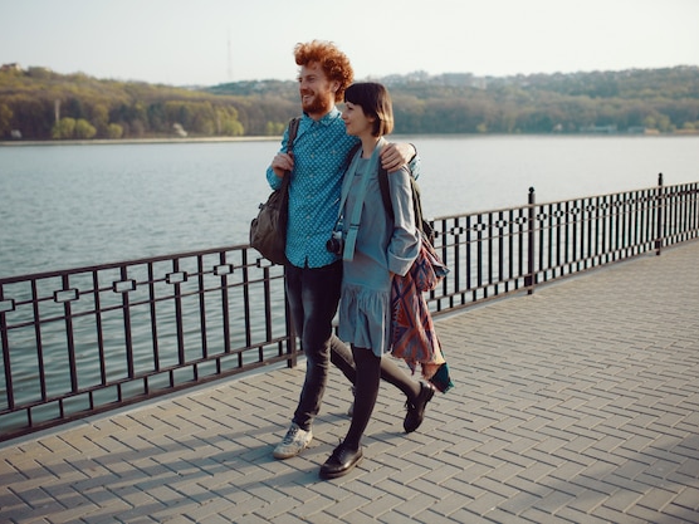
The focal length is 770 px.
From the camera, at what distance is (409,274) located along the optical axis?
391 cm

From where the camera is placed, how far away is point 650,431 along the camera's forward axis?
443 cm

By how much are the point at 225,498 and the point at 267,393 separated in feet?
5.50

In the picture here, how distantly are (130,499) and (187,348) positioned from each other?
23.4 feet

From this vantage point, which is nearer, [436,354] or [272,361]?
[436,354]

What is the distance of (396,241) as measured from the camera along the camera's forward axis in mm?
3743

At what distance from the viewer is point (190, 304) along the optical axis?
545 inches

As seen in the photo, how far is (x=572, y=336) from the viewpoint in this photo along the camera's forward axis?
6764 mm

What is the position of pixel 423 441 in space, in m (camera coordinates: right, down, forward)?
(0.42, 1.03, 4.38)

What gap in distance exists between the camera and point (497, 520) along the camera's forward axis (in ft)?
11.2

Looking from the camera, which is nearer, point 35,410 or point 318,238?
point 318,238

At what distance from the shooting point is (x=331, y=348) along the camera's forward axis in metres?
4.44

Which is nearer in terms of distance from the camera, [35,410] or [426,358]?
[426,358]

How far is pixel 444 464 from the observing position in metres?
4.05

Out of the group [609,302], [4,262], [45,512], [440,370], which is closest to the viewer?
[45,512]

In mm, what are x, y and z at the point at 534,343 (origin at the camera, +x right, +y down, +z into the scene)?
(1582, 697, 6555)

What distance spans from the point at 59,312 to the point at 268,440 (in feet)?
35.3

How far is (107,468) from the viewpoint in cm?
413

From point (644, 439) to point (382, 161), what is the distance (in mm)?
2192

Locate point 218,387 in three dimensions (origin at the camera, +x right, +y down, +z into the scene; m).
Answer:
(-0.95, 0.91, 5.55)

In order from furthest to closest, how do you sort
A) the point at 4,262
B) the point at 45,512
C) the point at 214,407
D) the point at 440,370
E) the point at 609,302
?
the point at 4,262, the point at 609,302, the point at 214,407, the point at 440,370, the point at 45,512

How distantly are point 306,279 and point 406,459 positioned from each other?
112cm

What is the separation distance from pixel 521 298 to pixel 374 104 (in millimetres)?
5328
